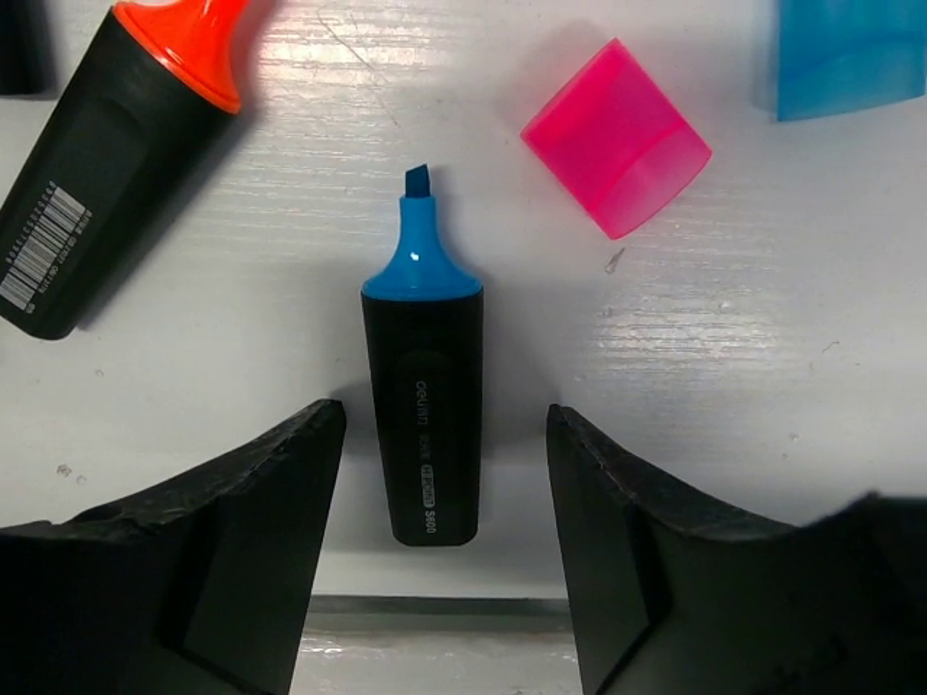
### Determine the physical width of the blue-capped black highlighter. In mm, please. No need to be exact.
26 mm

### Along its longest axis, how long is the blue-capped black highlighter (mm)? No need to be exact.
98 mm

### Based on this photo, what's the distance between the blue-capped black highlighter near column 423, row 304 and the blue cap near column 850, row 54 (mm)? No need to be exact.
96 mm

